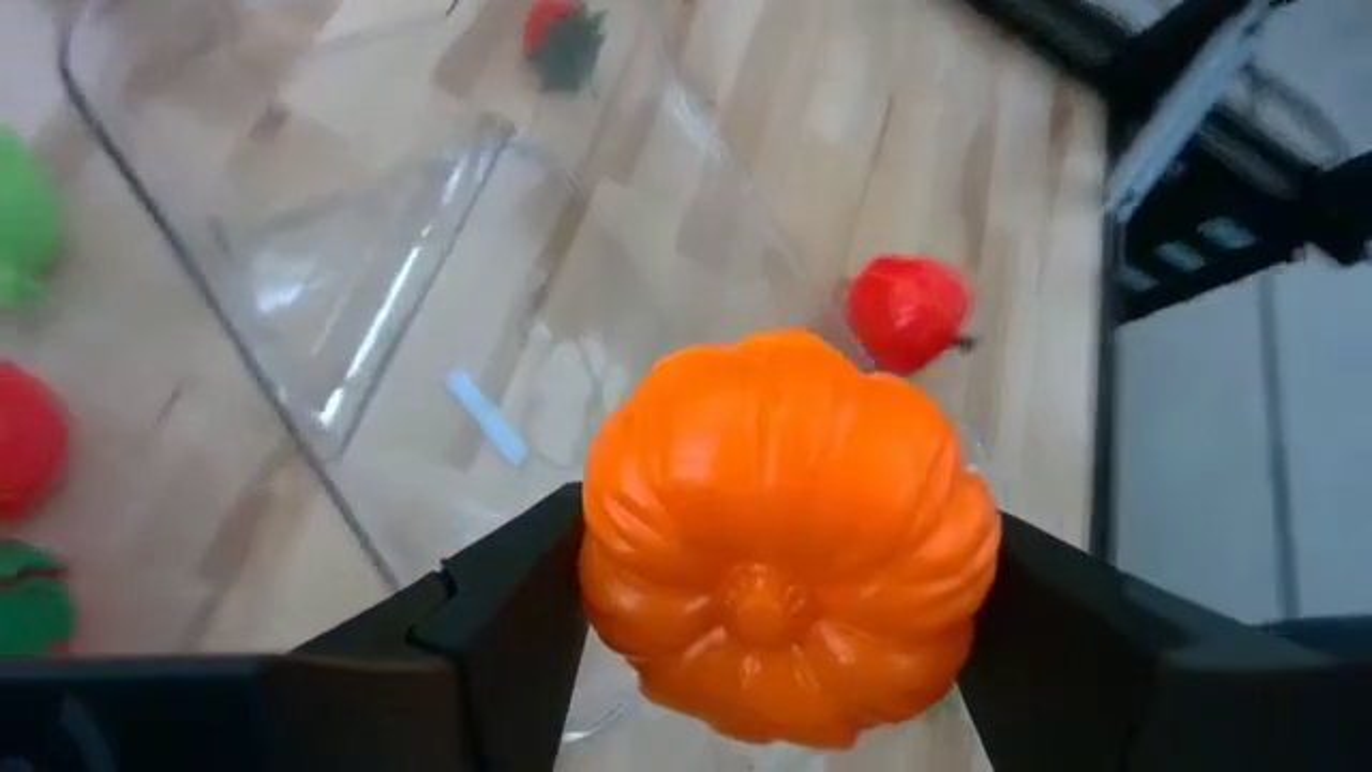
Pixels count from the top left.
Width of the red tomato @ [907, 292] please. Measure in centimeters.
approximately 5.6 cm
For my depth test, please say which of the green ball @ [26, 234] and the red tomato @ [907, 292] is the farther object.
the red tomato
